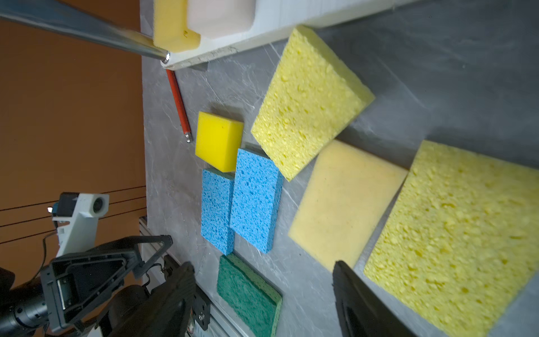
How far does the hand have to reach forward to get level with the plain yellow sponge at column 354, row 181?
8.0 cm
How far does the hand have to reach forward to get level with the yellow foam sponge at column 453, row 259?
2.8 cm
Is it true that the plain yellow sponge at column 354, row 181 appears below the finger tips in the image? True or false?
False
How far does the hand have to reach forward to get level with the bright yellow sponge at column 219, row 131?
20.4 cm
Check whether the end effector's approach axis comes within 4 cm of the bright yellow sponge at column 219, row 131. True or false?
False
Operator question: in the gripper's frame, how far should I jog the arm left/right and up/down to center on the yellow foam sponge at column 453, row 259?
13.6 cm right, 2.9 cm down
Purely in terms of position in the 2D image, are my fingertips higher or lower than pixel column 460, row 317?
Higher
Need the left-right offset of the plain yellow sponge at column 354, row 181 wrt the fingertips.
8.3 cm right
